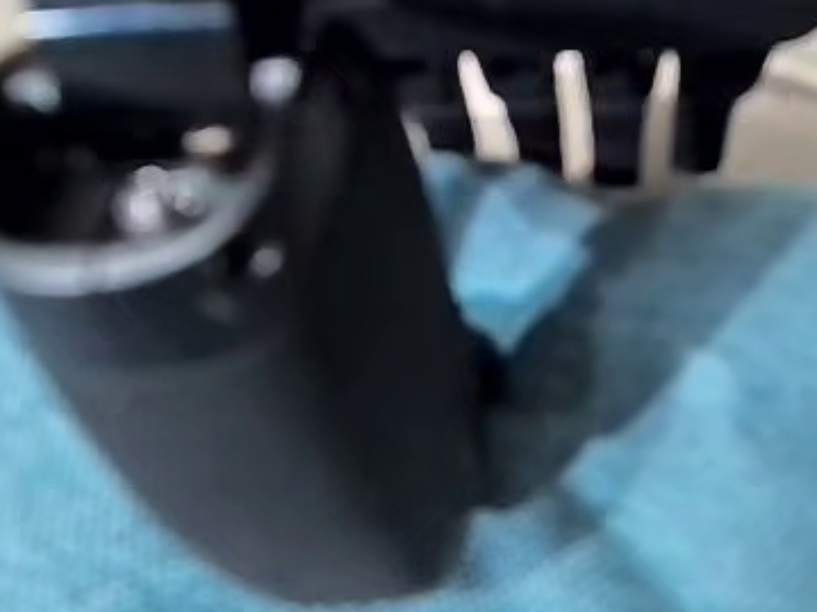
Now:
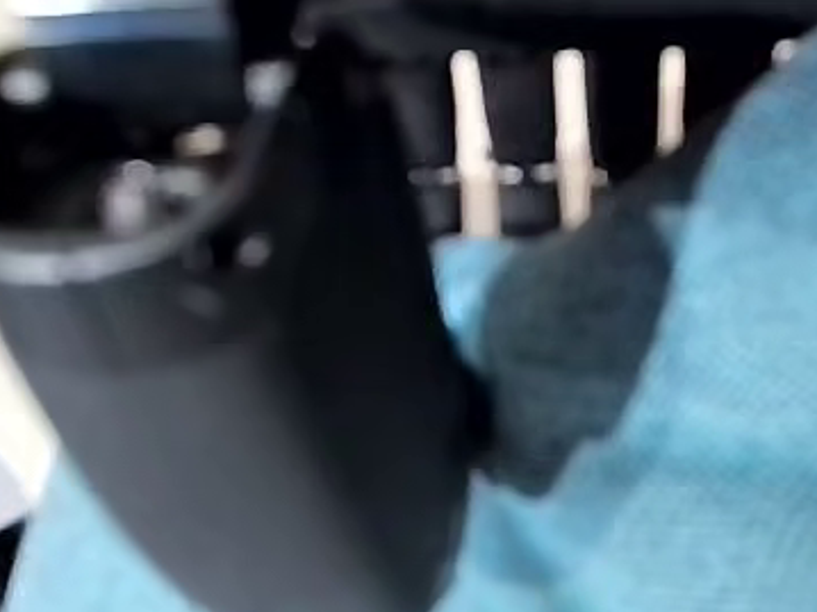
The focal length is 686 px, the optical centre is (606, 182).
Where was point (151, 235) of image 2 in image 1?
moved
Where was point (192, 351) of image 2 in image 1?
on the gripper
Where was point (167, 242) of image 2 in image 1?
moved
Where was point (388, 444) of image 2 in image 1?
on the gripper
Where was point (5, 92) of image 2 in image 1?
on the gripper
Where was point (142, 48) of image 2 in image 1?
on the gripper
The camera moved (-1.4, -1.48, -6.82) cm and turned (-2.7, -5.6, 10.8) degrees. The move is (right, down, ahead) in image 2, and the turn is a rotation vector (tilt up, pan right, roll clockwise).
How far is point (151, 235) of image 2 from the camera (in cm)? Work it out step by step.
Same point in image 1: it moved, so can't triangulate
Estimated depth: about 6.0 cm
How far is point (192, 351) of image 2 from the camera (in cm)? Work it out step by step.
Same point in image 1: it moves with the camera, so can't triangulate
Estimated depth: about 6.5 cm
